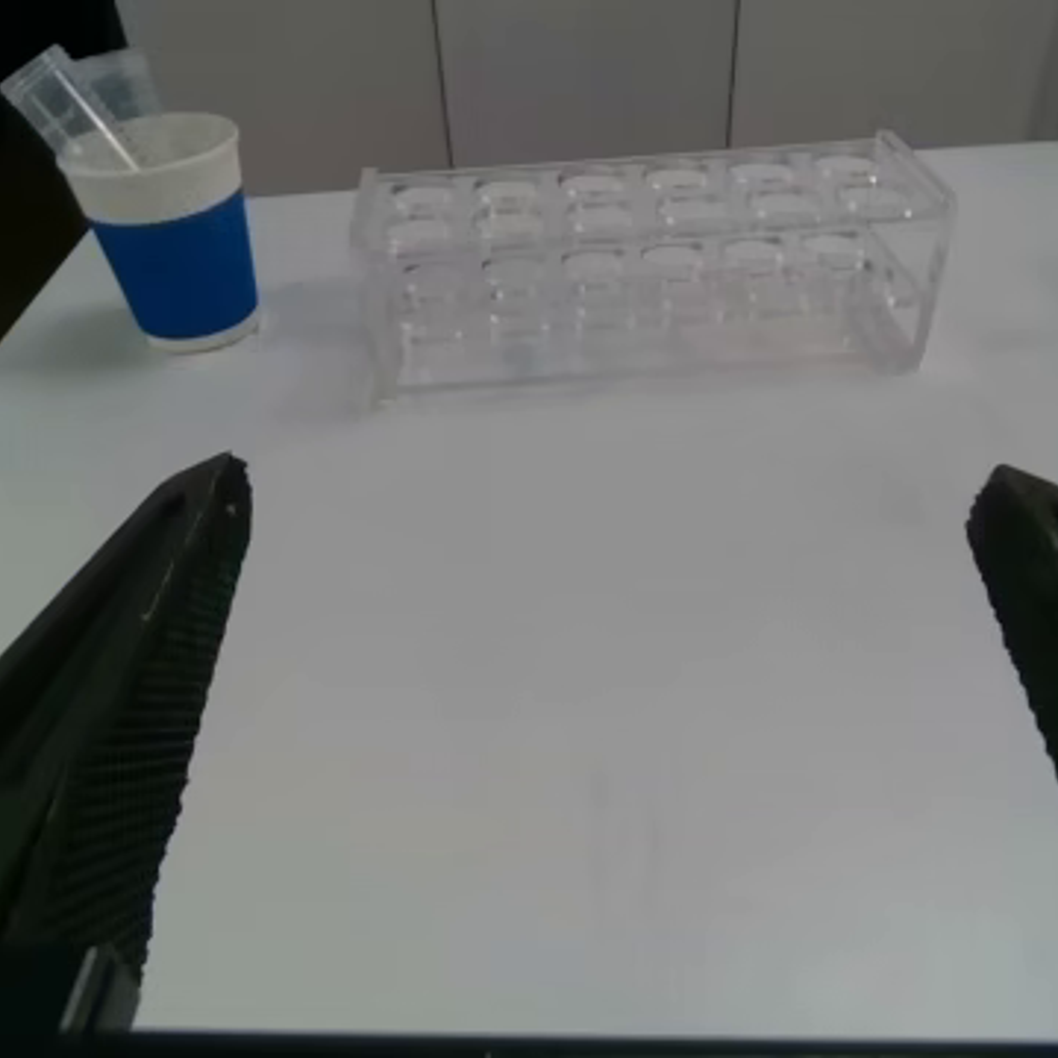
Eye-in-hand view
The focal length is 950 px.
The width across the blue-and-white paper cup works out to 0.062 m.
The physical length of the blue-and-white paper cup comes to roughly 0.105 m.
